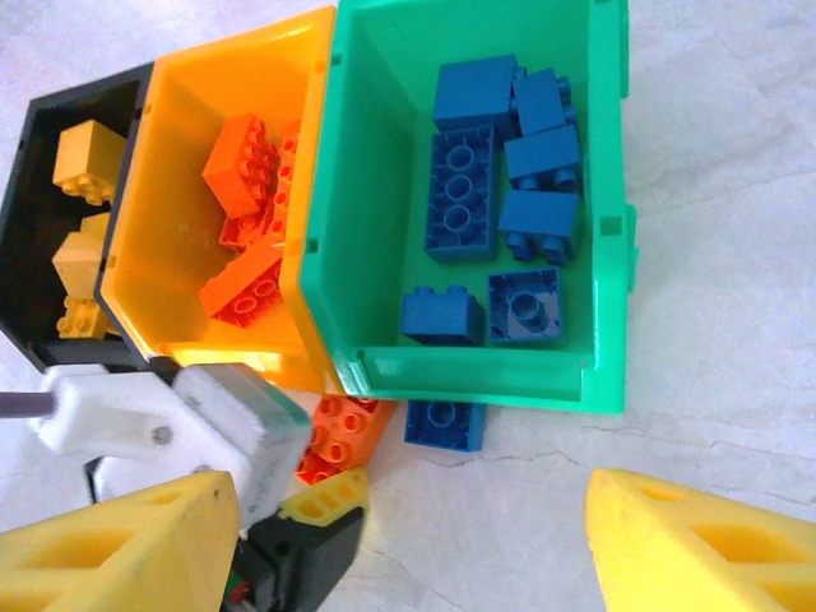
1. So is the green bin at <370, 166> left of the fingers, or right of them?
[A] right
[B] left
B
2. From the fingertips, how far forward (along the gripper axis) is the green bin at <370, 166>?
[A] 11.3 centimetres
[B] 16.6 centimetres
B
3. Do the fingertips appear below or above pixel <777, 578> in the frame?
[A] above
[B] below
A
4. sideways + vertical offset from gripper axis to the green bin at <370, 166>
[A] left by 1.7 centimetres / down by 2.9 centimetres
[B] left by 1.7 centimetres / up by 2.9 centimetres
B
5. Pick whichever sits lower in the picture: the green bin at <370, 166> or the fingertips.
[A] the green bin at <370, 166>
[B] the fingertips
B
